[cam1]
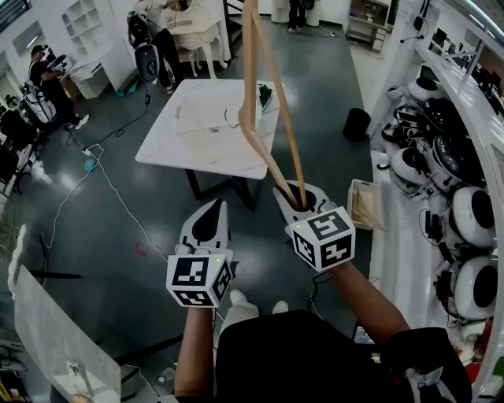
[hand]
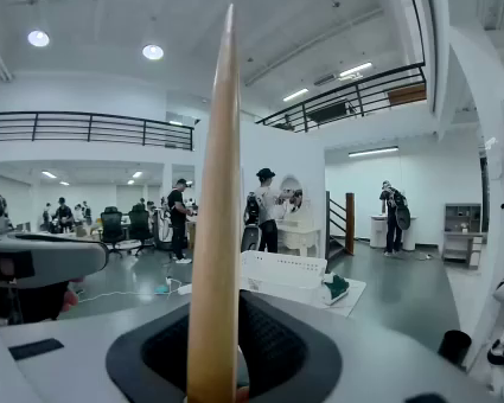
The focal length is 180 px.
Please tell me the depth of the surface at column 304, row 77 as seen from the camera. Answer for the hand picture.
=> around 19.8 feet
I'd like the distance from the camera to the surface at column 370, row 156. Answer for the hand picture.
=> around 13.5 feet
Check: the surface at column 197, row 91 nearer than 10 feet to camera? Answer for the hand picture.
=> no
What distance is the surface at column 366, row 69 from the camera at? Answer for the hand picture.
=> around 16.1 feet
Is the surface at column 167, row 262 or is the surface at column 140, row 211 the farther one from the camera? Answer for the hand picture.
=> the surface at column 140, row 211
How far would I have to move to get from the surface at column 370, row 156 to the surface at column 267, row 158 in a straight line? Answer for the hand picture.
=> around 9.6 feet
